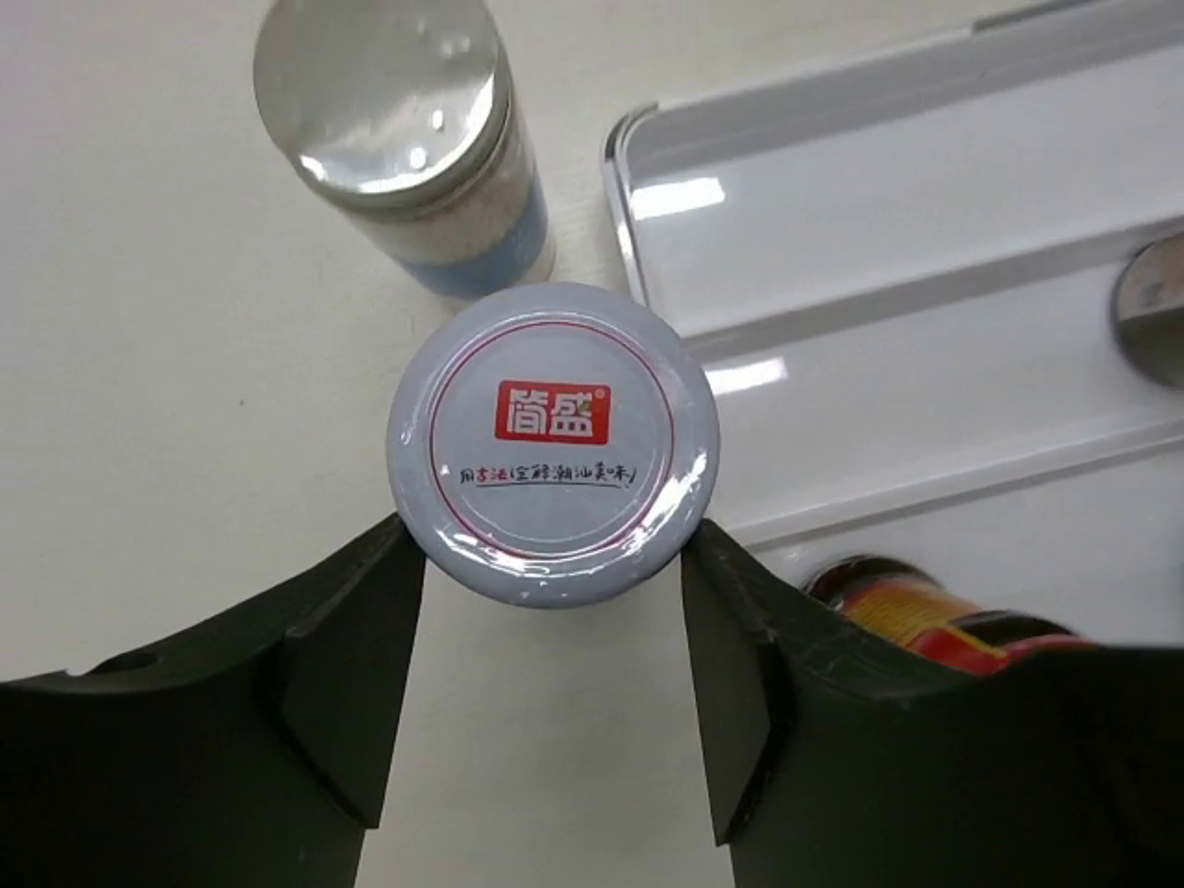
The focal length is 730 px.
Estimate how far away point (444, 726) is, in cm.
31.2
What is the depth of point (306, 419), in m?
0.314
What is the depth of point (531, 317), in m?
0.140
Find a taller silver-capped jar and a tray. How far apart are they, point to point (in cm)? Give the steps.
Taller silver-capped jar: pixel (383, 97), depth: about 16.1 cm
Tray: pixel (885, 241), depth: about 29.7 cm
Offset in the image plane: about 17.0 cm
Depth offset = 29.7 - 16.1 = 13.6 cm
Straight-line distance = sqrt(offset in the image plane^2 + depth offset^2) = sqrt(17.0^2 + 13.6^2) = 21.8 cm
